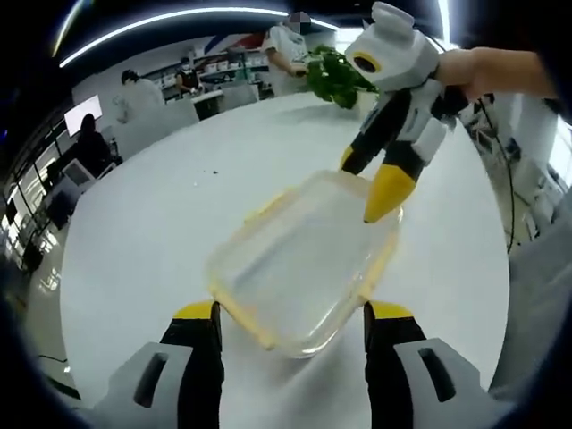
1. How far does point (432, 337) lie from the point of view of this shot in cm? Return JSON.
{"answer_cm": 12}
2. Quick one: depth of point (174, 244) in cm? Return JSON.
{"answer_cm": 24}
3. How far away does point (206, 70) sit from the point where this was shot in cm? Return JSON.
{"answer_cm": 323}
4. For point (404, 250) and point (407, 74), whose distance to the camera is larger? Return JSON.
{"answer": "point (404, 250)"}
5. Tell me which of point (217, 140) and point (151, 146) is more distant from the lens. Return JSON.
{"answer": "point (151, 146)"}
